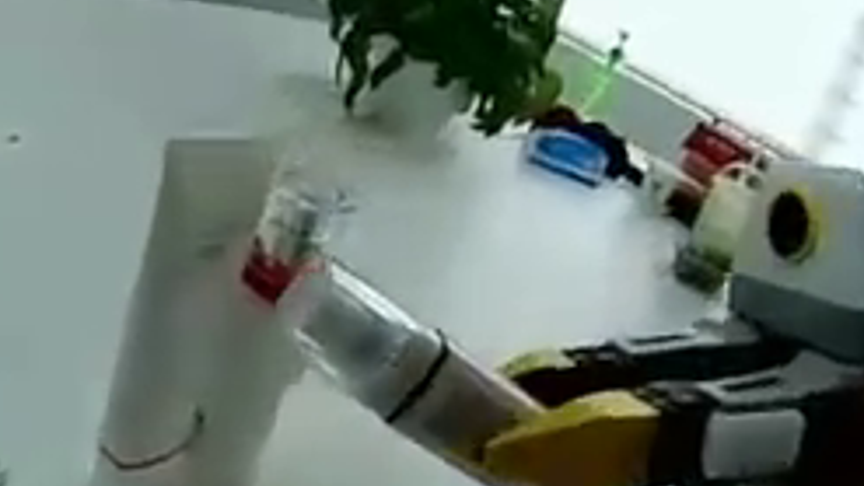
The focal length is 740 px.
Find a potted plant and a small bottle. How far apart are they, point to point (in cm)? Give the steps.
Potted plant: at (445, 33), depth ~ 94.9 cm
Small bottle: at (397, 365), depth ~ 20.1 cm
Difference in the image plane ~ 30.3 cm
Depth difference = 94.9 - 20.1 = 74.8 cm
Total distance = sqrt(difference in the image plane**2 + depth difference**2) = sqrt(30.3**2 + 74.8**2) = 80.7 cm
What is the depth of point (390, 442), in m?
0.443
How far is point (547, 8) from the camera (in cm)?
109.3
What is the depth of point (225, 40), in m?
1.203
